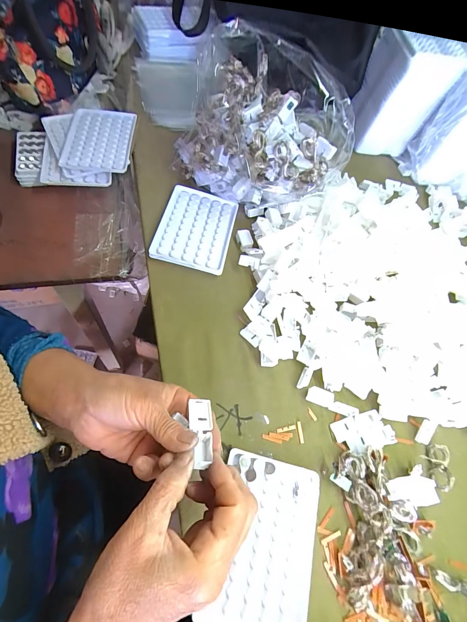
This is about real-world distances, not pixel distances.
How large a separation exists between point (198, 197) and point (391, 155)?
0.40 meters

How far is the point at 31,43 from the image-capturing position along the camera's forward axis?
441mm

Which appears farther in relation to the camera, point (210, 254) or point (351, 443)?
point (210, 254)

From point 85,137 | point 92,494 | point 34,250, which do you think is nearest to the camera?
point 92,494

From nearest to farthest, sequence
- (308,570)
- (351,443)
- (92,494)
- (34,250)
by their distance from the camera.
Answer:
1. (308,570)
2. (351,443)
3. (92,494)
4. (34,250)

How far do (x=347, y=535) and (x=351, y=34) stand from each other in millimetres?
760

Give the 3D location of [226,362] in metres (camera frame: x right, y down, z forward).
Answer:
(-0.008, 0.058, 0.339)

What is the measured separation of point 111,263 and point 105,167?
14.5 cm

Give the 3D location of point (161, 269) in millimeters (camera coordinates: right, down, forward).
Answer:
(-91, -52, 377)

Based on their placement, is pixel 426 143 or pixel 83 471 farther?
pixel 426 143

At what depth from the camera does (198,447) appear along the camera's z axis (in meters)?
0.24

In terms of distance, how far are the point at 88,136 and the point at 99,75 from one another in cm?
18.5

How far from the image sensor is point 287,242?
0.39 metres

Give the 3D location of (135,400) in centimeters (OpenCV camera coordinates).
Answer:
(-7.9, 7.2, 24.1)

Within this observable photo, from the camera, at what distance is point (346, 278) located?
1.275 ft

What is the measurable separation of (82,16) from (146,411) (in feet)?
2.13

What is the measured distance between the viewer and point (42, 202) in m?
0.43

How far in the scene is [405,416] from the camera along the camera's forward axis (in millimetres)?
344

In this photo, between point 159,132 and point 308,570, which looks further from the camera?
point 159,132

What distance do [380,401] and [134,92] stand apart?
609mm

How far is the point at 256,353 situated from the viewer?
348 mm

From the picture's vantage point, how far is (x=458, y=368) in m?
0.37

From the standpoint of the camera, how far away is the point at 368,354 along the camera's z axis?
0.36m
